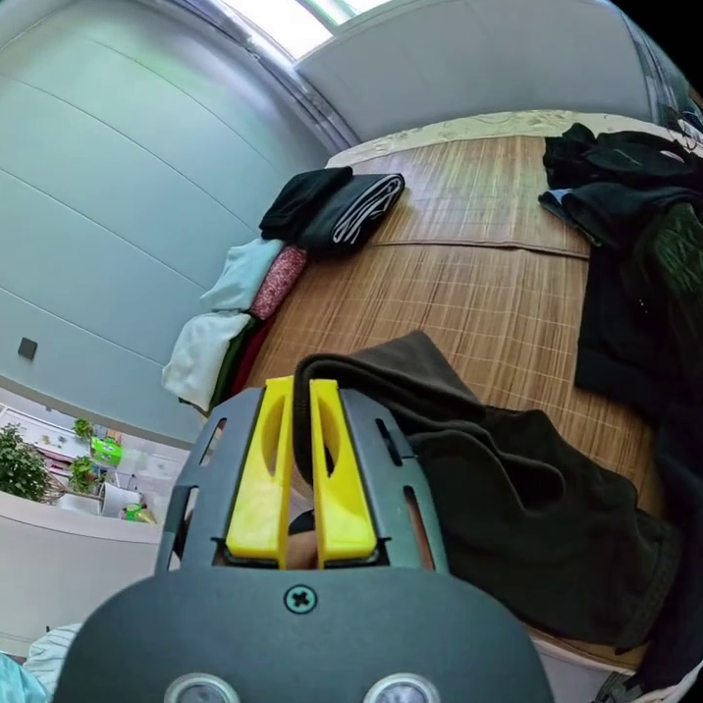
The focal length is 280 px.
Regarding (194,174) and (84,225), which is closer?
(84,225)

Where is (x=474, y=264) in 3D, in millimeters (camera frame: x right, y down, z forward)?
(355, -253, 744)

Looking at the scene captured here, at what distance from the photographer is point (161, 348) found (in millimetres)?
1677

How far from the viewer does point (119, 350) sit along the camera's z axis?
1437mm

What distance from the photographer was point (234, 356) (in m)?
1.012

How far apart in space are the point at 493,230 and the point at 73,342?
2241 millimetres

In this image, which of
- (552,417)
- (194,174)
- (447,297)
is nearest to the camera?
(552,417)

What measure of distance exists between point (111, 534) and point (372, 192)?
2946 millimetres

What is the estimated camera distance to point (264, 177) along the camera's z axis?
209.2 cm

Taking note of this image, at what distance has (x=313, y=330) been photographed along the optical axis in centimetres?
98.7

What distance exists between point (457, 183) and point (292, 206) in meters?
0.680

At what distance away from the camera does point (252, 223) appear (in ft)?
6.850

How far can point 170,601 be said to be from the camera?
31mm

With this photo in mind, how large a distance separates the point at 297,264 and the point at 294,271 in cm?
3.4

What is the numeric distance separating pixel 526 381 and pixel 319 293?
786mm

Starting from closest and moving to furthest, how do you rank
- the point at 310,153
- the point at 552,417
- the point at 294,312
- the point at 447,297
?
the point at 552,417 → the point at 447,297 → the point at 294,312 → the point at 310,153

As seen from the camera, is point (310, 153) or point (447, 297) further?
point (310, 153)

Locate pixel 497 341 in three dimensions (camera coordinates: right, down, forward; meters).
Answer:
(0.347, -0.033, 0.616)

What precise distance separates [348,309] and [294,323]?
0.255 metres

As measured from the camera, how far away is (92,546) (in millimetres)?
1086

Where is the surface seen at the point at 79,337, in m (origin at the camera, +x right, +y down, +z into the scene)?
(-1.717, -0.171, 1.206)

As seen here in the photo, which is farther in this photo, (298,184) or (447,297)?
(298,184)

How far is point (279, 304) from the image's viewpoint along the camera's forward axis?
1.160 metres
